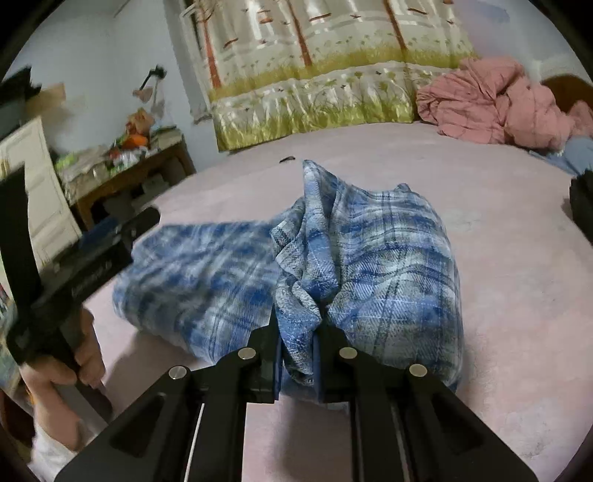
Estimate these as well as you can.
Does the camera see the plaid shirt near column 371, row 260 from a shorter distance than the spot at column 286, row 129? Write 1 for yes and 0 for no.
Answer: 1
How far from the camera would you say the spot at column 242, row 239 is?
Answer: Approximately 268mm.
Which one is more distant from the lens: the spot at column 437, row 290 or the spot at column 168, row 101?
Answer: The spot at column 168, row 101, by depth.
How far away does the spot at column 336, row 379 sit from the point where this was shot?
Answer: 68mm.
